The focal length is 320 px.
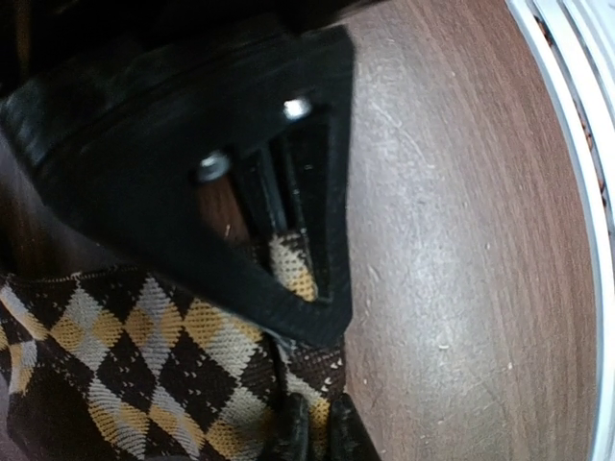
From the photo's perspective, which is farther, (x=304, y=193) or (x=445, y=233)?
(x=445, y=233)

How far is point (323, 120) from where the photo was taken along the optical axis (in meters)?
0.066

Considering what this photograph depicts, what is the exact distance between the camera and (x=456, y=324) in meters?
0.106

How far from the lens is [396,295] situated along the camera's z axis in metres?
0.106

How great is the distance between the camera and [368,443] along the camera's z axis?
6.5cm

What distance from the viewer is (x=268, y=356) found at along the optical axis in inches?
3.70

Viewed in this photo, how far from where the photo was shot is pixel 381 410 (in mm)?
104

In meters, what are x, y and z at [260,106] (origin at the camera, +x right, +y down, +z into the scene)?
(-0.008, -0.020, 0.046)

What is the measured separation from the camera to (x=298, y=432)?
0.071 metres

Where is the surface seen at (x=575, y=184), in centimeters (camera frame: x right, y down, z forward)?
(11.5, -2.5, 11.1)

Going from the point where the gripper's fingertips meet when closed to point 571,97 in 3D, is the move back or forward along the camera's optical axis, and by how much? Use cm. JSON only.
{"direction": "forward", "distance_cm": 1.9}

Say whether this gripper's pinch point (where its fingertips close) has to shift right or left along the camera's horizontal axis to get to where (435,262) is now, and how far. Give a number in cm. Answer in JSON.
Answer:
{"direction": "right", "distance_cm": 4.0}

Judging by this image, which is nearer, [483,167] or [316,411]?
[316,411]

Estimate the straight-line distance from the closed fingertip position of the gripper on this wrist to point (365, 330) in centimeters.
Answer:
3.0

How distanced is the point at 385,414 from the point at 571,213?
11.4 cm

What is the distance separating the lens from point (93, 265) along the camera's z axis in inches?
4.01

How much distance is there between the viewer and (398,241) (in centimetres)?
10.7

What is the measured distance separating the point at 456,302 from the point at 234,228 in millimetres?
81

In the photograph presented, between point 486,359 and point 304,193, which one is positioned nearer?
point 304,193

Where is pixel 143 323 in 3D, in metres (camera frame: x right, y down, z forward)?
(-0.059, 0.029, 0.098)

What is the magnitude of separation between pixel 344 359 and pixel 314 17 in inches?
3.60

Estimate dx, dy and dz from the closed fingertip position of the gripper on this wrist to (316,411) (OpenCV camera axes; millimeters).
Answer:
(-1, -4, -10)

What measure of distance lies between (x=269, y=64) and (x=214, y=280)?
0.116 feet

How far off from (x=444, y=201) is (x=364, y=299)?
44 millimetres

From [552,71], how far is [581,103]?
22 mm
